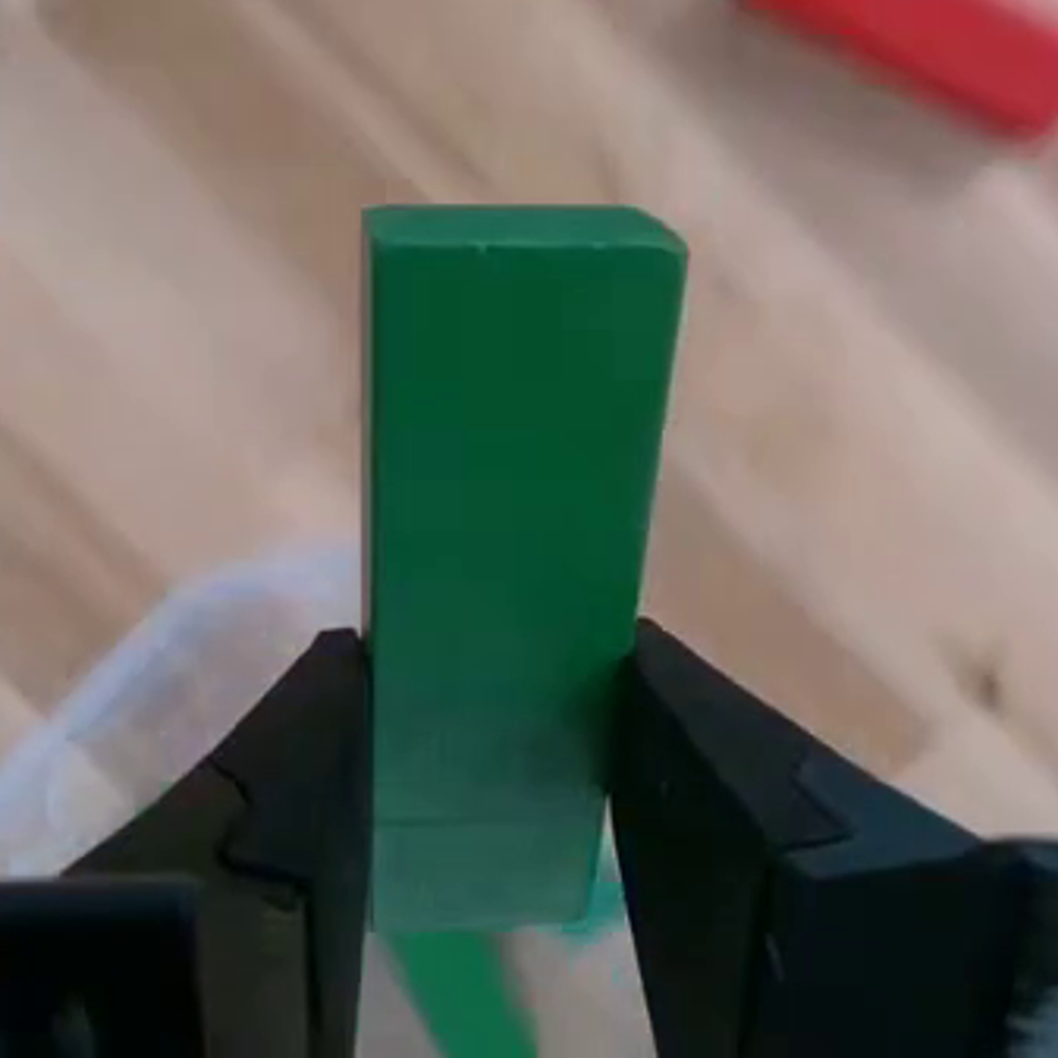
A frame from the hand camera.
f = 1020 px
> Does the long green block at (525, 293) fit in 1.4cm of space side to side?
no
> Compute the norm of the vector from the long green block at (525, 293) to the red block at (971, 39). Use a full sentence.
The long green block at (525, 293) and the red block at (971, 39) are 20.1cm apart.
> What's nearer the camera in this picture, the long green block at (525, 293) or the red block at (971, 39)? Use a full sentence.
Measured from the camera, the closer of the long green block at (525, 293) and the red block at (971, 39) is the long green block.
